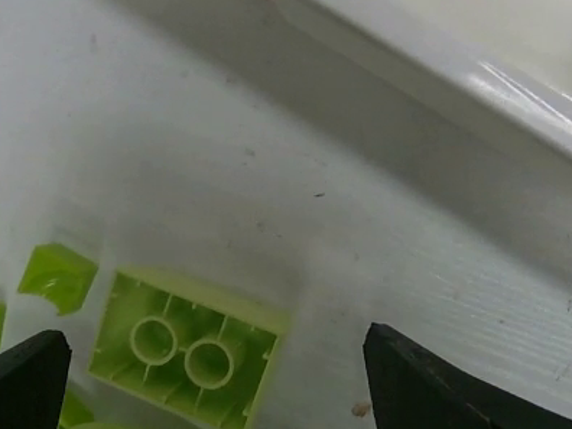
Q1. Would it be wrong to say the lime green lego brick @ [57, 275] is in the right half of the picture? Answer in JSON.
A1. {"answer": "yes"}

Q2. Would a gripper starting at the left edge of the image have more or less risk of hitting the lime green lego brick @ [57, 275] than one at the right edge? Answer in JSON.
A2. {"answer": "more"}

